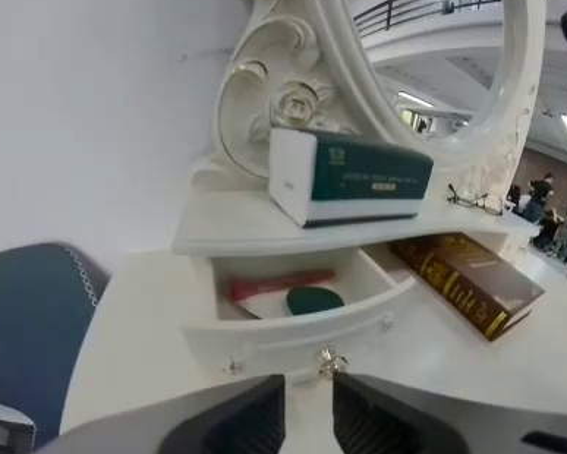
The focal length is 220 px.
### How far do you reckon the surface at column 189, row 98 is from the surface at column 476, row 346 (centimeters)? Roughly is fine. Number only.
45

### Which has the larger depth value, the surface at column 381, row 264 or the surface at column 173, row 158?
surface at column 381, row 264

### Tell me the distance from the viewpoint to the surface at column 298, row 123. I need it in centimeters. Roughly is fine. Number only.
25

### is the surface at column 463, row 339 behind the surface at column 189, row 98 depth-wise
no

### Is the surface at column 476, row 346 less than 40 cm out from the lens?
yes

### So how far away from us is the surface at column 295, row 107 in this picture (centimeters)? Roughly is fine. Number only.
24

